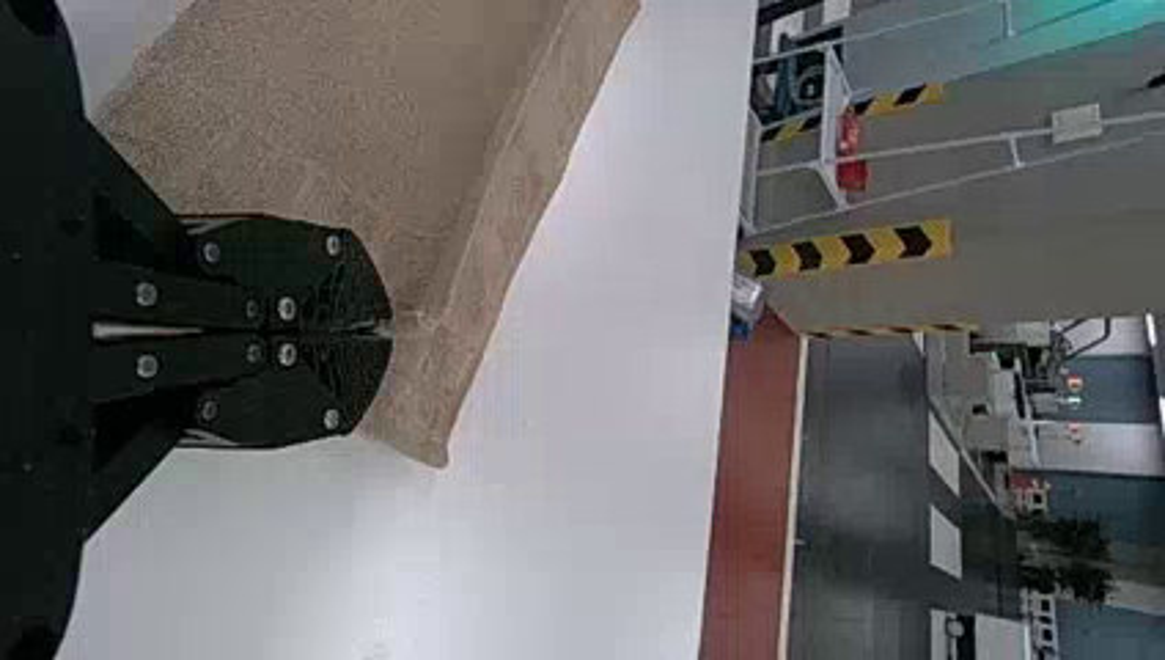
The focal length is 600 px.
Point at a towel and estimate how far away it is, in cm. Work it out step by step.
Location: (358, 152)
Edge pixels: (135, 61), (531, 231)
Span in pixels = √((531 - 135)² + (231 - 61)²) = 431 px
Physical span ≈ 19.8 cm
Distance from the camera = focal length × physical span / span in pixels = 600 × 19.8 / 431 = 27.6 cm
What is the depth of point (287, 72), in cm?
26.1
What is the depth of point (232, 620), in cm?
22.9
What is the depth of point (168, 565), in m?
0.214
